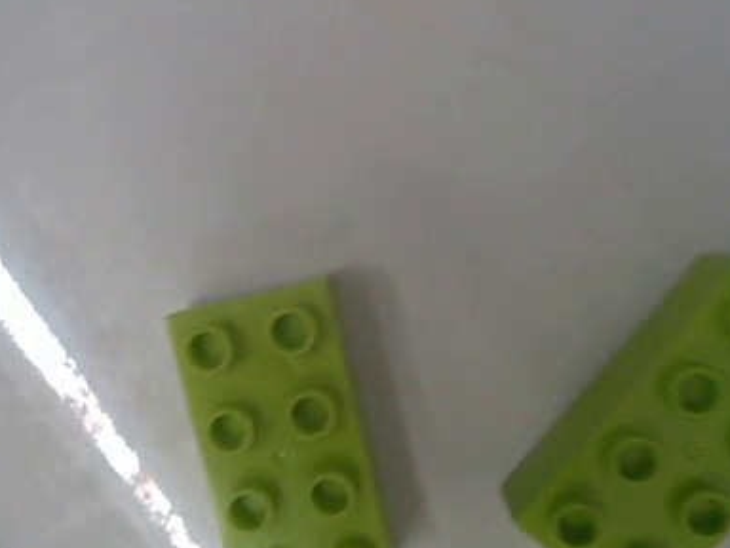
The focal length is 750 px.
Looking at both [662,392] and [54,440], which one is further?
[54,440]

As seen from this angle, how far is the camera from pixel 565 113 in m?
0.153

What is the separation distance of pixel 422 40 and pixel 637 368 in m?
0.076

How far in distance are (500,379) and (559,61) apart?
64mm

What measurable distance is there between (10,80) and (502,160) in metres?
0.105

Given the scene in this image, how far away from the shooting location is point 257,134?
15.5 cm

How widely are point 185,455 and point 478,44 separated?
0.105 metres

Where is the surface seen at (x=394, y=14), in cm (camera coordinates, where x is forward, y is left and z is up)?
(15.3, -0.6, 5.1)

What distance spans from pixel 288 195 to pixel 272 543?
0.070m

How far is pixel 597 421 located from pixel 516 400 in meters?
0.020

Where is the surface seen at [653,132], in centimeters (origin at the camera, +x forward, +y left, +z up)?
(15.3, -5.6, 2.7)

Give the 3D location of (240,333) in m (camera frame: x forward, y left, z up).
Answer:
(0.142, 0.024, -0.012)

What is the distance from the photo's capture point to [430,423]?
159 mm

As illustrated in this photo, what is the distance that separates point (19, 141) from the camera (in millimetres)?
156

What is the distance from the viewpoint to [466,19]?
15.3cm

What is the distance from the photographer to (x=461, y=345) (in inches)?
6.19

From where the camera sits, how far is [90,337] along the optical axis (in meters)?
0.159

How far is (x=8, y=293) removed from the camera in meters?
0.159

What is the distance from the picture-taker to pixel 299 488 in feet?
0.470

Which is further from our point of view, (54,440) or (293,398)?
(54,440)
